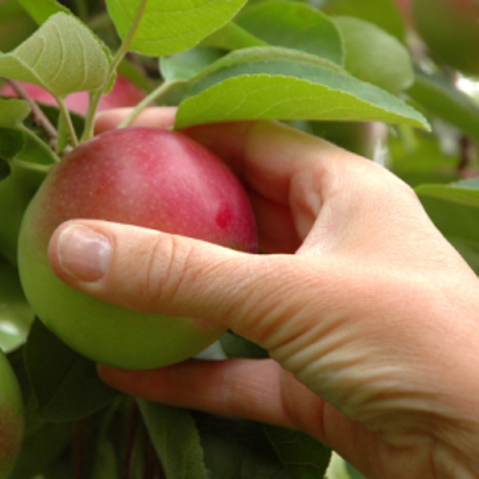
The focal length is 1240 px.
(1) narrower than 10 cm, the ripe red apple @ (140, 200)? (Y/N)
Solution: Y
